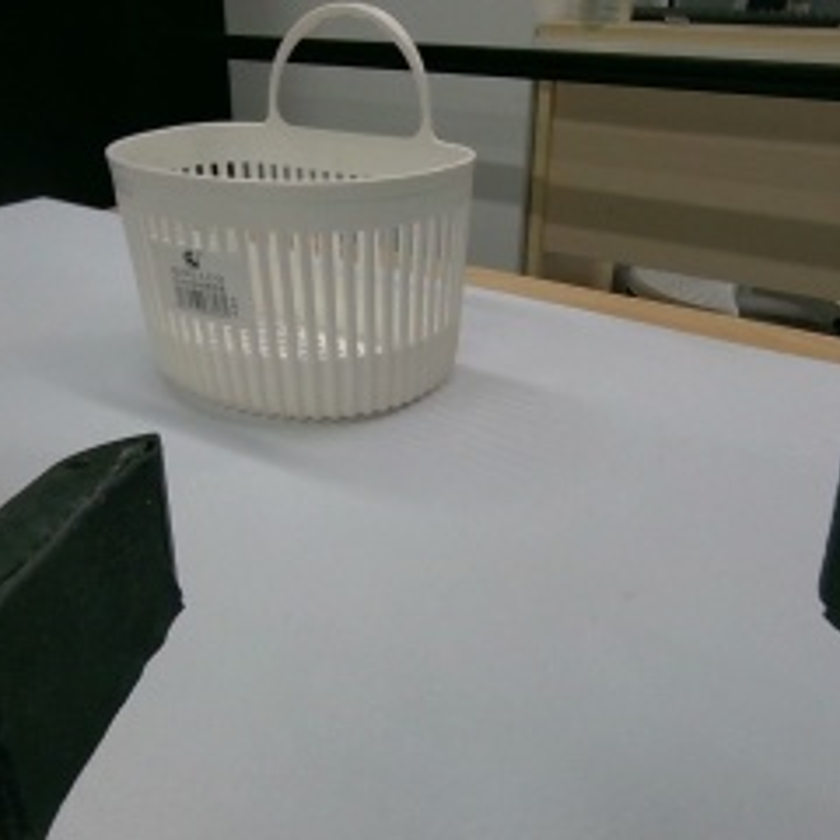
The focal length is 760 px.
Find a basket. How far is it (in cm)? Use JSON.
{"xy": [295, 222], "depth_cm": 27.2}
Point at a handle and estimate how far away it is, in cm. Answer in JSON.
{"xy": [425, 124], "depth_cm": 33.8}
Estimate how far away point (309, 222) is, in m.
0.27
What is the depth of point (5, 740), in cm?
6.3
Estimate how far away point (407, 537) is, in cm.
25.4
